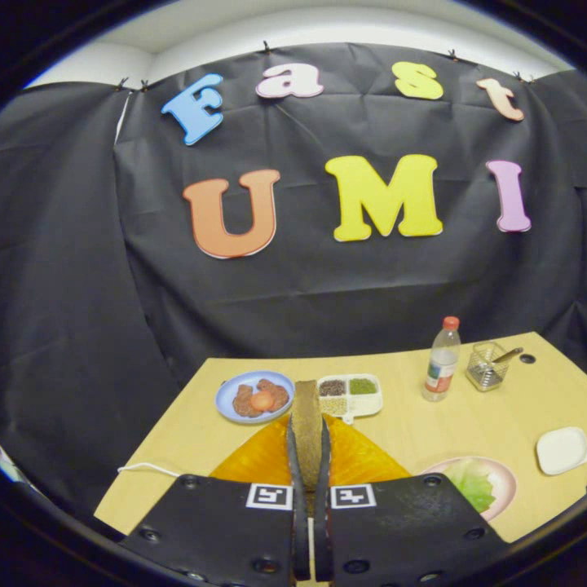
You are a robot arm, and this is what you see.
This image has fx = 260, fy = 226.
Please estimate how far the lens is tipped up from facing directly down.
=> 74 deg
